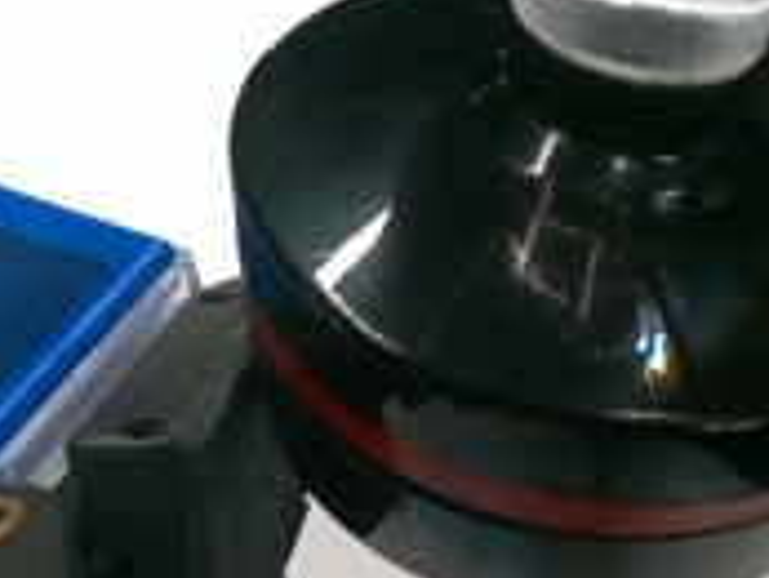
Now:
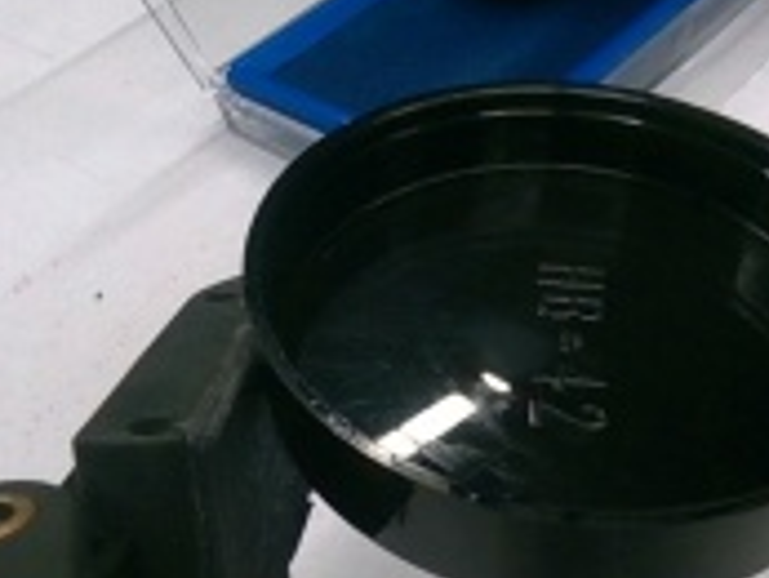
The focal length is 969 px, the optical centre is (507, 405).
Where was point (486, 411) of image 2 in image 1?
moved
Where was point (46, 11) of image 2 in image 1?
out of view
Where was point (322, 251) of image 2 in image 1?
moved
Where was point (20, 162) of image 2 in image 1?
out of view
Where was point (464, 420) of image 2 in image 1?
moved
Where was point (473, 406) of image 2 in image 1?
moved
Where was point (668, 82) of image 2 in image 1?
out of view
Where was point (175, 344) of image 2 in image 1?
on the gripper
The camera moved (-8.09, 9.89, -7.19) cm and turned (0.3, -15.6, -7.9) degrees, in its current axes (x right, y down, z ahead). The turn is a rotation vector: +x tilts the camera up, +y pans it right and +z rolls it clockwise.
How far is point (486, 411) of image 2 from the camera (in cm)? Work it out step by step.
In image 1: it moved, so can't triangulate
Estimated depth ≈ 10.5 cm
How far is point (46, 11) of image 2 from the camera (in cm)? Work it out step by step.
In image 1: out of view, so can't triangulate
Estimated depth ≈ 30.9 cm
